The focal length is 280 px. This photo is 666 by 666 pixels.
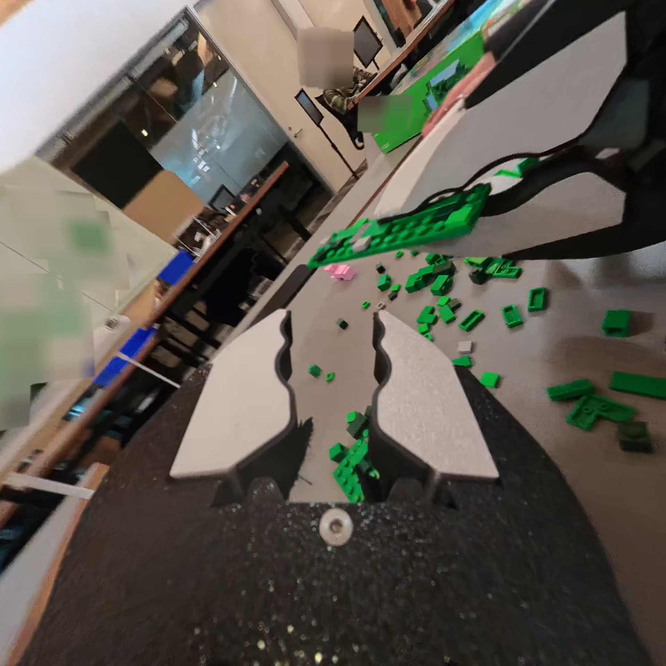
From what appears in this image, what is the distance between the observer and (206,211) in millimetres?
2119

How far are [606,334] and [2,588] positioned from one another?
81.8 centimetres

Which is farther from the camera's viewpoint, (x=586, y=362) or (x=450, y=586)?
(x=586, y=362)

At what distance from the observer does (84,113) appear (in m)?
2.80

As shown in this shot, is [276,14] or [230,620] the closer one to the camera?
[230,620]

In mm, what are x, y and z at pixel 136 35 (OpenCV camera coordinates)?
(-1958, -2973, 2789)

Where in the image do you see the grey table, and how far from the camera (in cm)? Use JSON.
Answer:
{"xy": [335, 346], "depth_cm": 29.2}

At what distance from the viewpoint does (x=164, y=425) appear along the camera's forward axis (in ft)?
0.24

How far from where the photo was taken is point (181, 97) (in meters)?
3.12

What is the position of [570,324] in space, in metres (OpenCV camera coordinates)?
(0.125, -0.004, 0.147)

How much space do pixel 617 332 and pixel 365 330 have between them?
0.17 m

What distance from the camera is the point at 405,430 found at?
71 millimetres

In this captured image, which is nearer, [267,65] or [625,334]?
[625,334]

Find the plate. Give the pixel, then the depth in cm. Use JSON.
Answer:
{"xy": [389, 234], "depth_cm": 13.5}

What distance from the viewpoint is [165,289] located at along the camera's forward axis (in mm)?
1825

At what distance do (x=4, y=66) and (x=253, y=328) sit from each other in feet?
14.15

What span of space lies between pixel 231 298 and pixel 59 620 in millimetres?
1849

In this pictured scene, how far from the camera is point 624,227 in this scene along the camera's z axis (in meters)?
0.11

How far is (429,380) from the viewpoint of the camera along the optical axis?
8.7cm

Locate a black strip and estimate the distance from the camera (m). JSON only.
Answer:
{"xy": [288, 284], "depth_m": 0.539}

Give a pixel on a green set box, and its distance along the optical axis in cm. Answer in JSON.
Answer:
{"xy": [432, 93], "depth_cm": 47.5}
